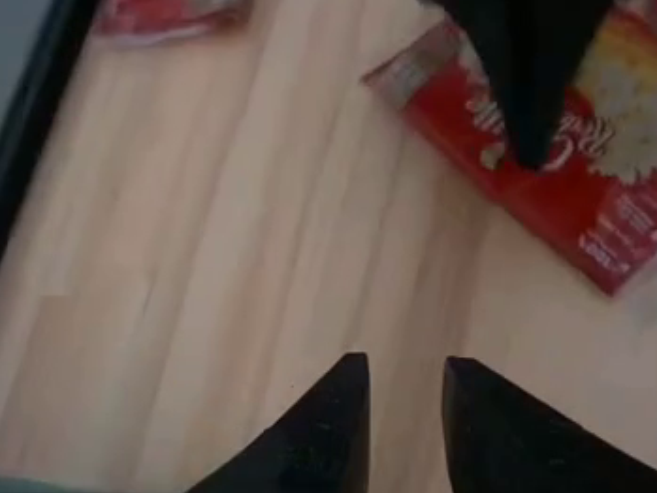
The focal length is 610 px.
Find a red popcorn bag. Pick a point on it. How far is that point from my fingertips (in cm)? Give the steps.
Where the fingertips would meet: pixel (415, 387), depth ~ 11.0 cm
Red popcorn bag: pixel (652, 179), depth ~ 24.6 cm
Forward = object depth - fingertip depth = 24.6 - 11.0 = 13.6 cm
Right of the fingertips ~ 10.9 cm
Down from the fingertips ~ -6.0 cm
Total distance = sqrt(forward**2 + right**2 + down**2) = sqrt(13.6**2 + 10.9**2 + (-6.0)**2) = 18.4 cm
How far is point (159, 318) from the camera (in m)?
0.313
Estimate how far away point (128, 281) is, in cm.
32.6
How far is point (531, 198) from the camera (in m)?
0.260
